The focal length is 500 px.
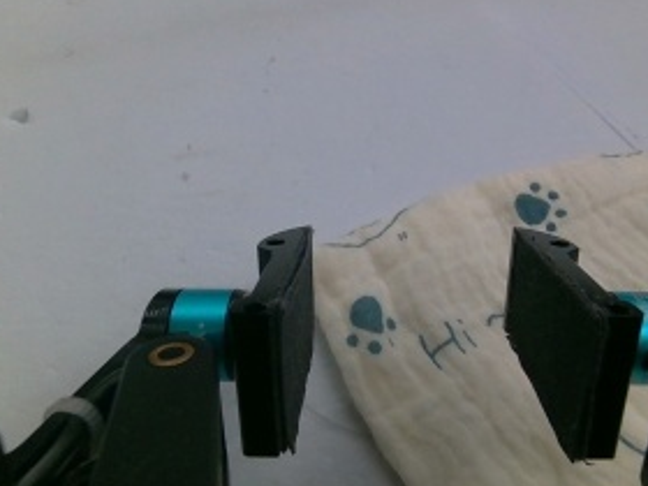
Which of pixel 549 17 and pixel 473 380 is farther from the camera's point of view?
pixel 549 17

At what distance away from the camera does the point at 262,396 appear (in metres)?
0.073

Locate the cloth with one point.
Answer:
(593, 271)

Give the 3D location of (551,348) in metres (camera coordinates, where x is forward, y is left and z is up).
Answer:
(0.079, -0.037, -0.017)

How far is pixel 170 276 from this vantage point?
137 mm

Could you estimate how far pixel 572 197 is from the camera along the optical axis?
0.515ft

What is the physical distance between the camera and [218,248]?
0.142m

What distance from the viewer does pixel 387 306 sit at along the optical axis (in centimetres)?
11.4

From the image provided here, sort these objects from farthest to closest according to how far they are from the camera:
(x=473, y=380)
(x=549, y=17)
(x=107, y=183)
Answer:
(x=549, y=17) > (x=107, y=183) > (x=473, y=380)

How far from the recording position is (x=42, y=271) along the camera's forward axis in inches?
5.36

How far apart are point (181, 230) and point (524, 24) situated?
17.2 cm

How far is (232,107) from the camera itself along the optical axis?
0.572 ft

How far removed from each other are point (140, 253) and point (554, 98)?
15.7 cm

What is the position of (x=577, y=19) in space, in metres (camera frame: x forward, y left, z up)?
(0.220, -0.115, 0.102)

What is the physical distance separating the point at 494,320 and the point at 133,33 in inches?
6.63

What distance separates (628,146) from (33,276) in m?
0.194

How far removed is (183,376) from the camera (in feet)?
0.210

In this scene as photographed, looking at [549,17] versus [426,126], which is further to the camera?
[549,17]
